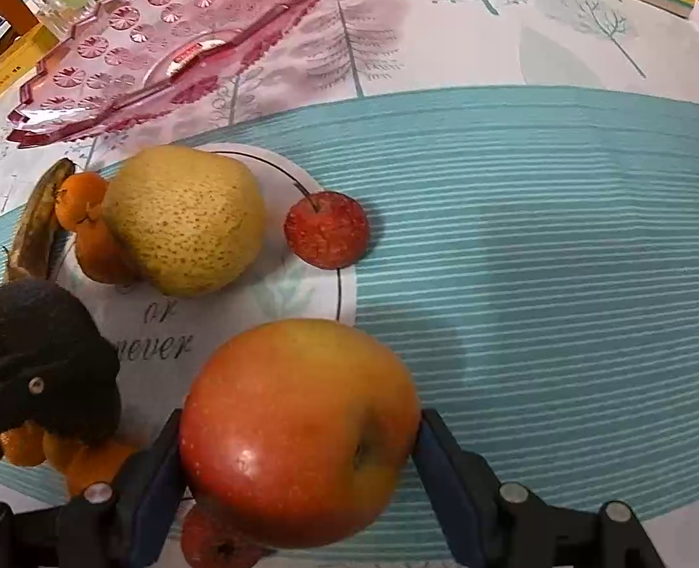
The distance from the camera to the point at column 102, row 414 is 0.12 m.
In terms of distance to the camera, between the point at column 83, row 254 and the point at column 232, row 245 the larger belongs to the point at column 83, row 254.
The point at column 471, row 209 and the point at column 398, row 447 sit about 0.11 m from each other.
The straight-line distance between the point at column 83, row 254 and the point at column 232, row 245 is 0.09 m.
